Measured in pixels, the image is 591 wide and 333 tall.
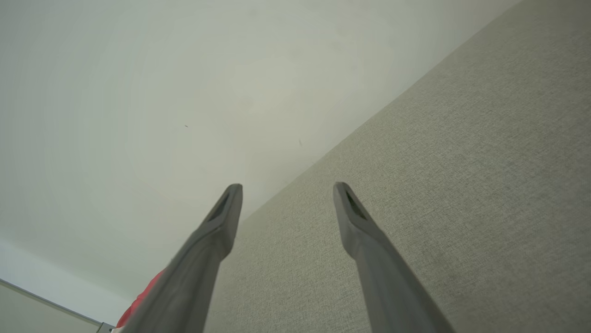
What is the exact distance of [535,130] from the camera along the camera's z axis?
0.586 feet

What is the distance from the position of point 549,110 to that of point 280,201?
1.234 ft

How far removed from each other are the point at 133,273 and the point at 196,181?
59.5 centimetres

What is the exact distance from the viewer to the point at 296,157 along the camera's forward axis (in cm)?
63.9

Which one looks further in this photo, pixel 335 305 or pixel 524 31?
pixel 524 31

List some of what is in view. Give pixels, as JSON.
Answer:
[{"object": "garment", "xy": [141, 296]}]

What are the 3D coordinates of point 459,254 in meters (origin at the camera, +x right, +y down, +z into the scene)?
(0.121, 0.053, 0.165)

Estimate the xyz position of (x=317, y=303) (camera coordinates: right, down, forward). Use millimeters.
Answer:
(21, 120, 225)

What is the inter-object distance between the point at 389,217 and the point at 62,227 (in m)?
1.14

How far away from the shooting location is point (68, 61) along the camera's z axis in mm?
520

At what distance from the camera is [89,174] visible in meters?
0.68

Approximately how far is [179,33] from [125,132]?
12.29 inches

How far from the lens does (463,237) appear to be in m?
0.17

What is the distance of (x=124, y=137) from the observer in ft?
2.03

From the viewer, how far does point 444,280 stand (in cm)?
16.1

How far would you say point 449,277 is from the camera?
6.31 inches

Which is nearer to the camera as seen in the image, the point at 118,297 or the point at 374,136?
the point at 374,136

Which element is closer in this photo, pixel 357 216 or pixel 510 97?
pixel 357 216
